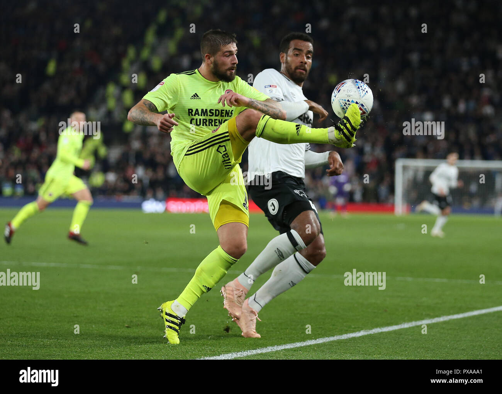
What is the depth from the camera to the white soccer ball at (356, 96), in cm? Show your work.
Opposite edges: (331, 99), (373, 98)
Actual size across the view ≈ 31.7 cm
Size in pixels = √((373 - 331)² + (99 - 98)²) = 42 px
Focal length ≈ 680 px
Depth = focal length × actual size / size in pixels = 680 × 31.7 / 42 = 513.2 cm
